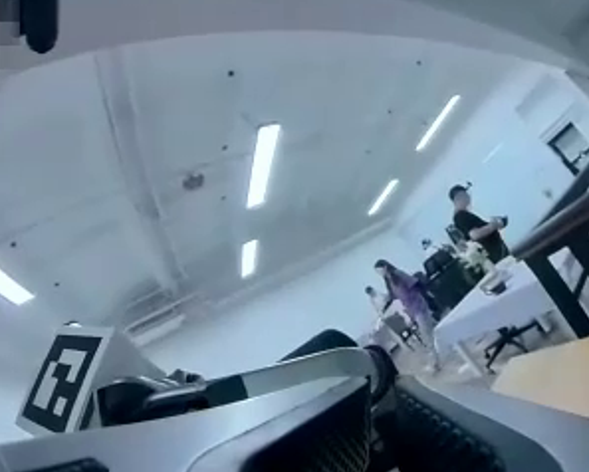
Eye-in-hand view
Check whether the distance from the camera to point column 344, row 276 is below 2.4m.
No.
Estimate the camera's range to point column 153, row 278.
5.11m.
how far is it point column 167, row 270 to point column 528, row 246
5.13m.
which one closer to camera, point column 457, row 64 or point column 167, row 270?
Point column 457, row 64.
